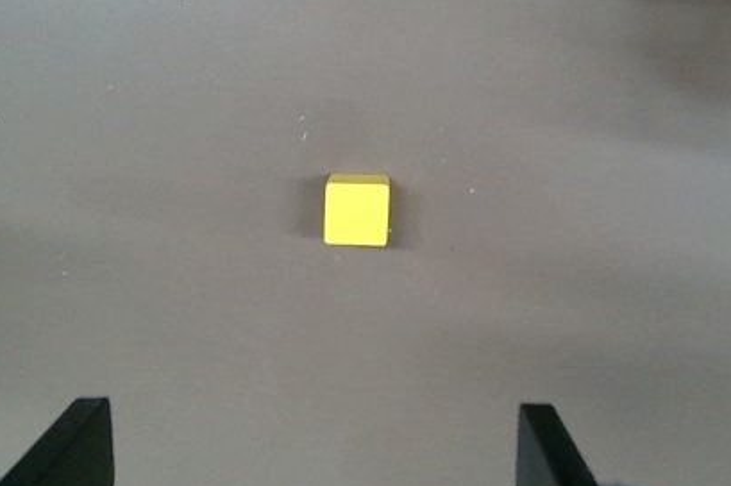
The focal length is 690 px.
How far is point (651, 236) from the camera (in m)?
0.58
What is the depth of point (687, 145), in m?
0.57
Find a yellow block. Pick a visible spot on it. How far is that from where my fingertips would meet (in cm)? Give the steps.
Where the fingertips would meet: at (321, 420), depth ≈ 16.4 cm
Yellow block: at (356, 211), depth ≈ 53.8 cm
Ahead = object depth - fingertip depth = 53.8 - 16.4 = 37.4 cm
Right of the fingertips ≈ 0.2 cm
Down from the fingertips ≈ -2.7 cm
Total distance = √(ahead² + right² + down²) = √(37.4² + 0.2² + (-2.7)²) = 37.5 cm
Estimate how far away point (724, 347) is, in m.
0.59
